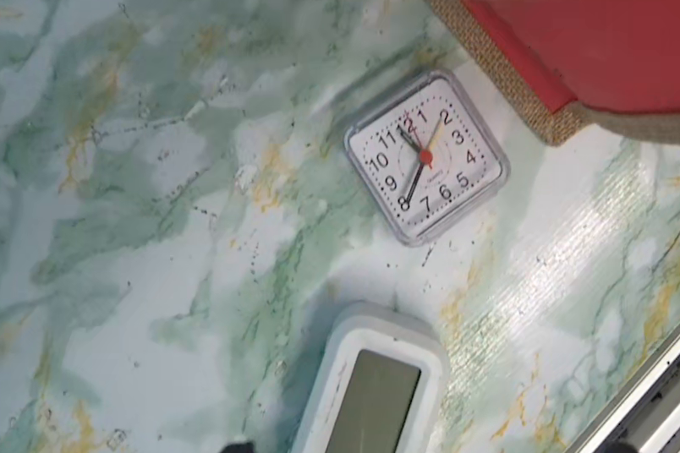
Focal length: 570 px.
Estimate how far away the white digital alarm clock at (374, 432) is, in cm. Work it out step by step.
Physical size ≈ 5.4 cm
Opposite edges: (305, 409), (426, 449)
Apparent size = sqrt((426 - 305)^2 + (449 - 409)^2) = 127 px
Depth = focal length * physical size / apparent size = 570 * 5.4 / 127 = 24.2 cm
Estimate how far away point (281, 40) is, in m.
0.263
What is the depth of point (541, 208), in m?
0.284
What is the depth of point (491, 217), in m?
0.279
